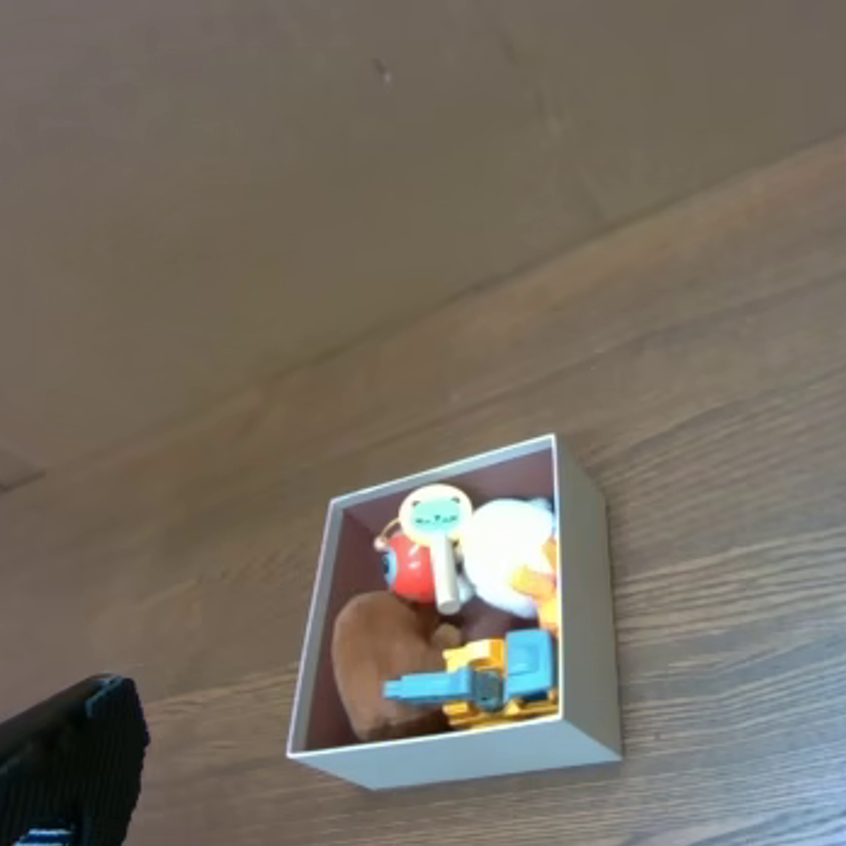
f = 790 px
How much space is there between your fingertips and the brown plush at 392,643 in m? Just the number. 0.438
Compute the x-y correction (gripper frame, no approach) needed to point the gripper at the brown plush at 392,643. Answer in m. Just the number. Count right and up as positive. [-0.076, -0.266]
